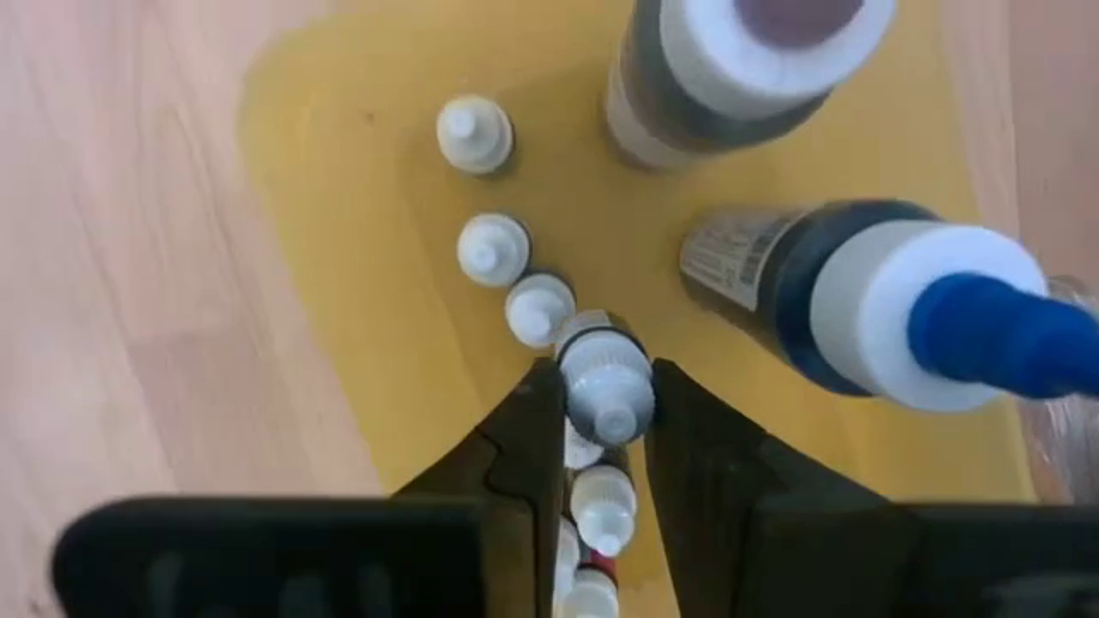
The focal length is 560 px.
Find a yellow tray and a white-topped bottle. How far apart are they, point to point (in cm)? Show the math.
Yellow tray: at (352, 83), depth ≈ 16.9 cm
White-topped bottle: at (493, 241), depth ≈ 13.1 cm
Gap in the image plane ≈ 7.1 cm
Depth gap = 16.9 − 13.1 = 3.8 cm
Total distance = √(gap in the image plane² + depth gap²) = √(7.1² + 3.8²) = 8.1 cm
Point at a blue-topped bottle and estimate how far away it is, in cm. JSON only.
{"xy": [890, 297], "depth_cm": 7.7}
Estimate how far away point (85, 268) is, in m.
0.178
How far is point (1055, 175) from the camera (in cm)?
17.4
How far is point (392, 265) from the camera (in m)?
0.177
